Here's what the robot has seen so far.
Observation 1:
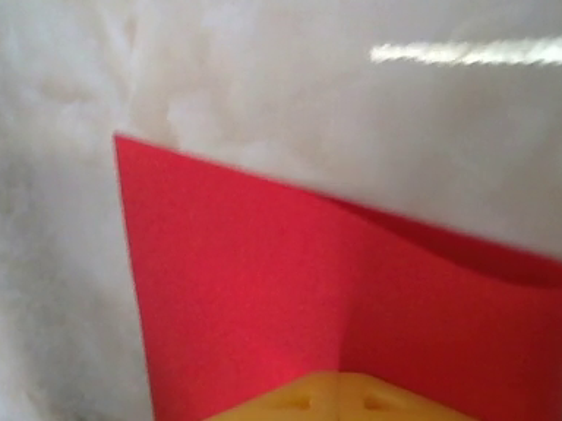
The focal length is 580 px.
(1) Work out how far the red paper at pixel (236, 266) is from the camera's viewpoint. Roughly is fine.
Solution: The distance from the camera to the red paper at pixel (236, 266) is 10 centimeters.
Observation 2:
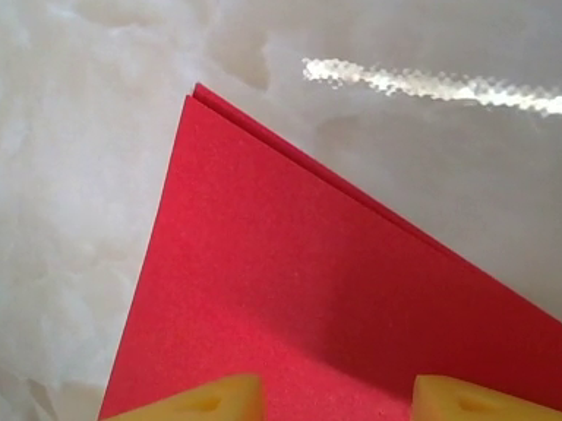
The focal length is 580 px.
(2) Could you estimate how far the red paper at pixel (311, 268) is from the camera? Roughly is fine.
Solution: The red paper at pixel (311, 268) is at a depth of 10 centimeters.
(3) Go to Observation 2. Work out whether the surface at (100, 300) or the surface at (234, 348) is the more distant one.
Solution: Of the surface at (100, 300) and the surface at (234, 348), the more distant from the viewpoint is the surface at (100, 300).
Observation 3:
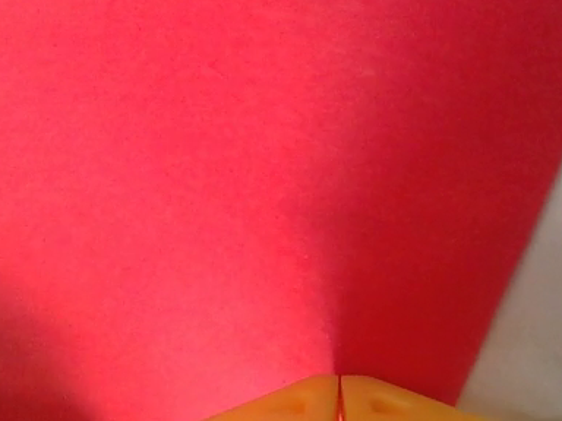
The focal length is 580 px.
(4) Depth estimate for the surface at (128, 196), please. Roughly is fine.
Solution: Along the camera's viewing axis, the surface at (128, 196) is 10 centimeters out.
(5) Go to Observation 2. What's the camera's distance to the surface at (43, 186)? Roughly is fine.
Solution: In camera coordinates, the surface at (43, 186) has a depth of 14 centimeters.
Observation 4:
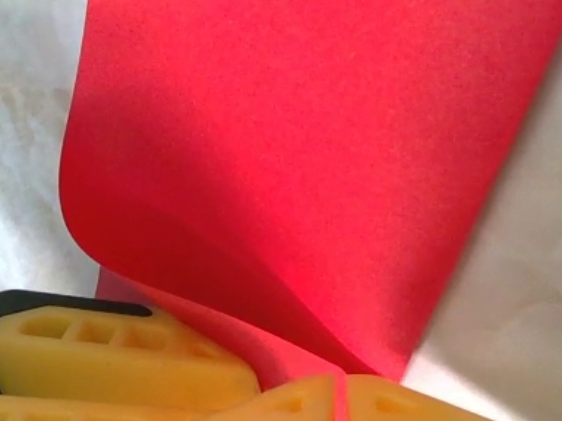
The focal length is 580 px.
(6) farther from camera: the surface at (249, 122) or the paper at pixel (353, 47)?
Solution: Comparing how far the surface at (249, 122) and the paper at pixel (353, 47) are from the camera, the farther is the surface at (249, 122).
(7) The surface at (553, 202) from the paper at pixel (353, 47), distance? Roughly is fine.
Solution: The distance of the surface at (553, 202) from the paper at pixel (353, 47) is about 4 centimeters.
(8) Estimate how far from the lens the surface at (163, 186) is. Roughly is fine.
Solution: The estimated depth of the surface at (163, 186) from the camera is 13 centimeters.
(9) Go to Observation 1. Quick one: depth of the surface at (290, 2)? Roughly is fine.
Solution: The camera sees the surface at (290, 2) at a depth of 8 centimeters.
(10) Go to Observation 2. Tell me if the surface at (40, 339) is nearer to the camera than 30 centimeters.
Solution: yes
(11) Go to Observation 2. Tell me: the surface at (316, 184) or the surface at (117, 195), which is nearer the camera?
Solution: Weighing the surface at (316, 184) against the surface at (117, 195) for camera distance, the nearer is the surface at (316, 184).
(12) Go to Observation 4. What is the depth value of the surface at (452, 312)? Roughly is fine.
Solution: In camera coordinates, the surface at (452, 312) has a depth of 9 centimeters.
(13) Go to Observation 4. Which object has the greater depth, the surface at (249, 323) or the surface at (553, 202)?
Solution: Comparing how far the surface at (249, 323) and the surface at (553, 202) are from the camera, the farther is the surface at (249, 323).
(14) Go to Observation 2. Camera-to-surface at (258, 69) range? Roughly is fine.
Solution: Along the camera's viewing axis, the surface at (258, 69) is 10 centimeters out.
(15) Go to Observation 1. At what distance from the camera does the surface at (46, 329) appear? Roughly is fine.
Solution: The surface at (46, 329) lies at roughly 18 centimeters from the camera.
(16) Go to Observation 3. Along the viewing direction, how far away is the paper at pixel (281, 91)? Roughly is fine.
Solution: The camera's distance to the paper at pixel (281, 91) comes out to 8 centimeters.
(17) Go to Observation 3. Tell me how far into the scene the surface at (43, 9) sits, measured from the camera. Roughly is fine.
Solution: The depth at the surface at (43, 9) is 9 centimeters.
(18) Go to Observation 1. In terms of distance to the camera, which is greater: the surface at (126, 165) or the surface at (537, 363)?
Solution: Between the surface at (126, 165) and the surface at (537, 363), the one lying at greater depth is the surface at (126, 165).
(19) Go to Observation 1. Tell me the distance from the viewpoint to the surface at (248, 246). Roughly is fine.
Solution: The estimated depth of the surface at (248, 246) from the camera is 10 centimeters.
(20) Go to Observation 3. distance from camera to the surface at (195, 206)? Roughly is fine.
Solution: The estimated depth of the surface at (195, 206) from the camera is 9 centimeters.
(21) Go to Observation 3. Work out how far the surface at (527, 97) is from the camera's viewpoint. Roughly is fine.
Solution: The range from the camera to the surface at (527, 97) is 6 centimeters.
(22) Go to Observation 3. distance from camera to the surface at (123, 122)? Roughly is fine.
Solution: The surface at (123, 122) is at a depth of 9 centimeters.
